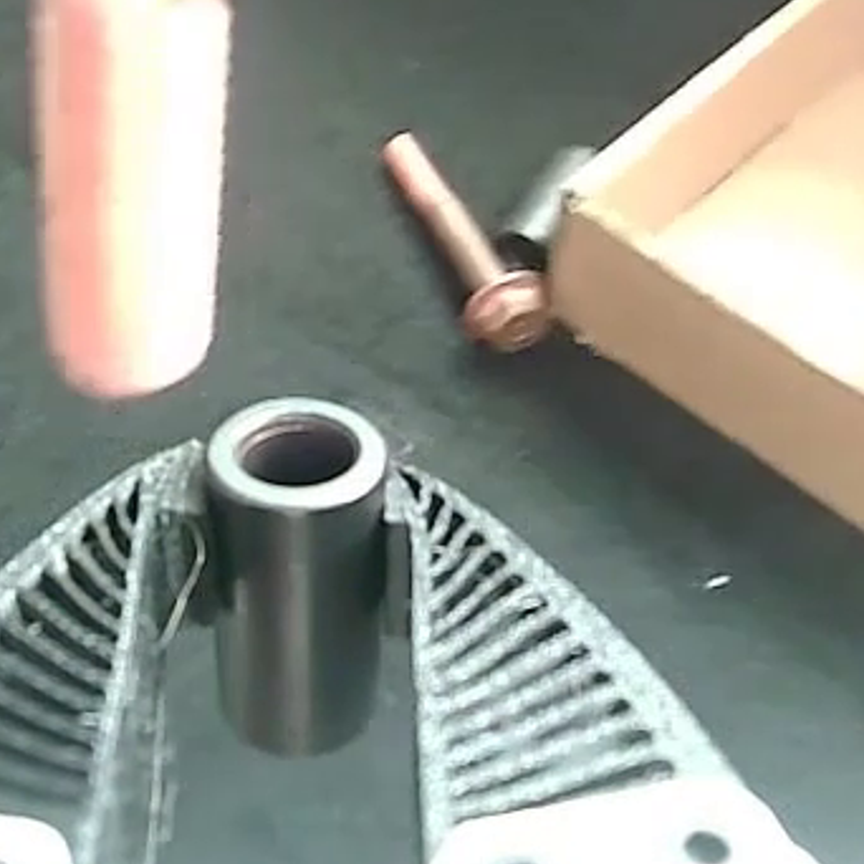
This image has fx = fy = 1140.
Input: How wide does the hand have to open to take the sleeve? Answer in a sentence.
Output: Side to side, the width of the sleeve is about 18 mm.
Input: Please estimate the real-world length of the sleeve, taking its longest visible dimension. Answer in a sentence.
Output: A ruler laid along the sleeve would read about 43 mm.
